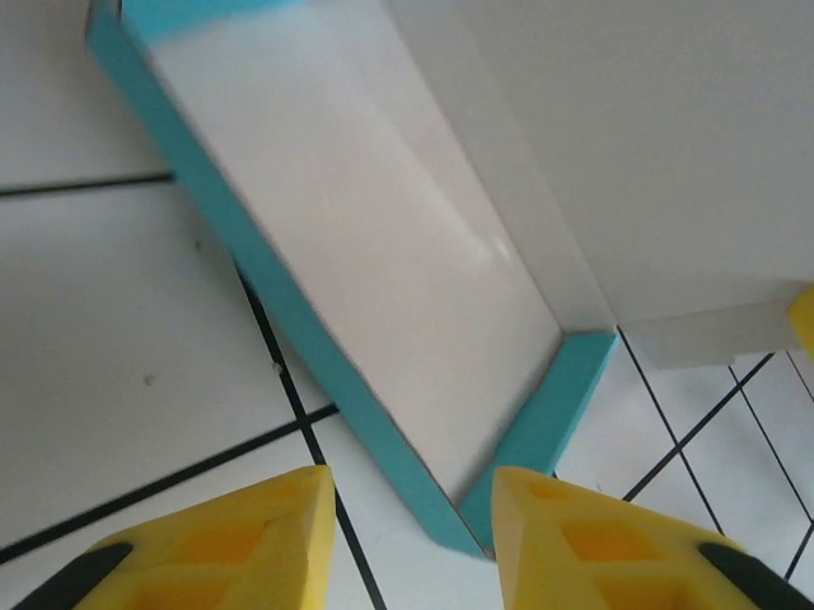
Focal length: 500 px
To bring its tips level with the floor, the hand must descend 8.6 cm.
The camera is 17.1 cm above the floor.
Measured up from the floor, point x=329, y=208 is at 1.7 cm.
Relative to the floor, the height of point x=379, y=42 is 3.3 cm.
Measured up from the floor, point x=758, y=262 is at 9.5 cm.
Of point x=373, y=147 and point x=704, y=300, point x=704, y=300 is higher.
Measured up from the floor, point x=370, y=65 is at 3.1 cm.
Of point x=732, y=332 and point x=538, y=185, point x=538, y=185 is lower.
